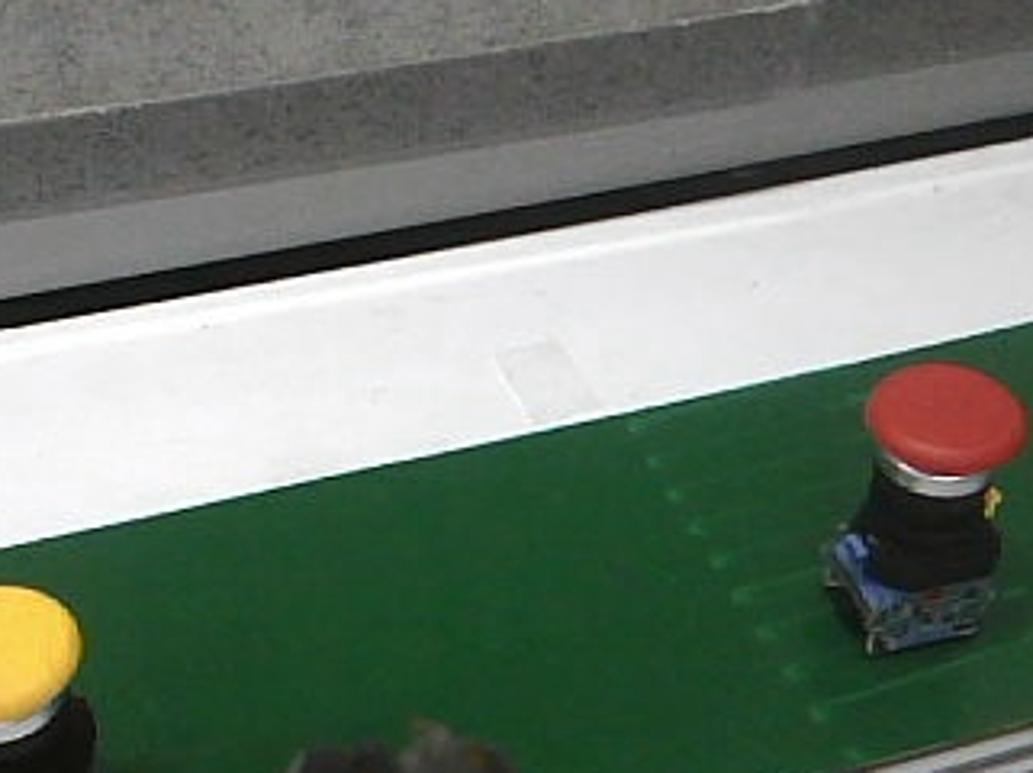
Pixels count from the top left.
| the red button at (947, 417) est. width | 1.5 inches |
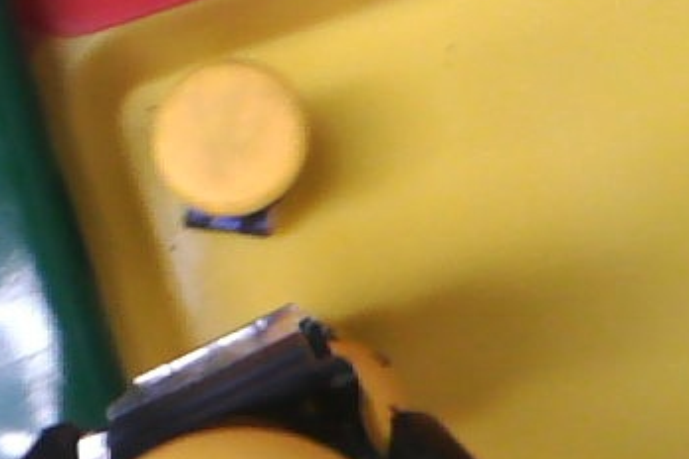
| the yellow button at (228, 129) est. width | 1.5 inches |
